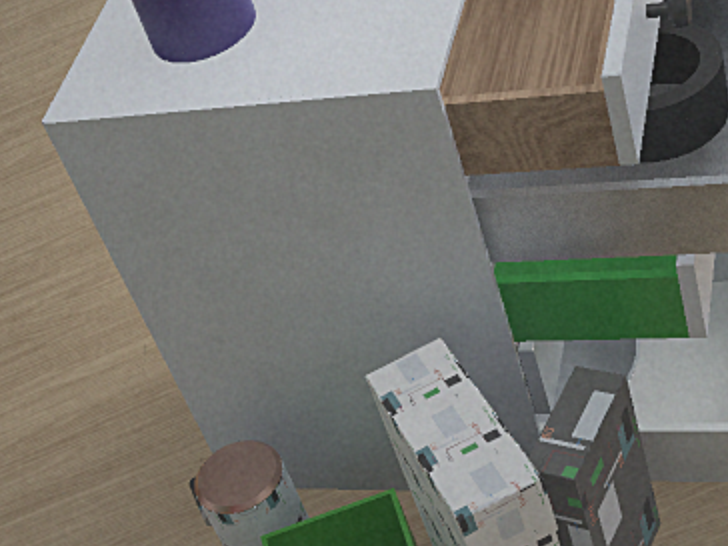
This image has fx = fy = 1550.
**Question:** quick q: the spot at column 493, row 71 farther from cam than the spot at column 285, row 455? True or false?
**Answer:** False.

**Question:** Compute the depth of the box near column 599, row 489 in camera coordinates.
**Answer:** Around 110.0 centimeters.

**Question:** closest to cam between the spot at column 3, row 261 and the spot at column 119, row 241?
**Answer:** The spot at column 119, row 241.

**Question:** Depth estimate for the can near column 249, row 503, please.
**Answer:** Around 120.9 centimeters.

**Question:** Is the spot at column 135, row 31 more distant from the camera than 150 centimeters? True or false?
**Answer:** False.

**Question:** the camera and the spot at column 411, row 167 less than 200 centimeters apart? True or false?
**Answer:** True.

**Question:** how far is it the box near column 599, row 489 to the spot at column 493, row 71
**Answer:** Around 30.8 centimeters.

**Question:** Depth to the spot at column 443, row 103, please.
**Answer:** Around 101.4 centimeters.

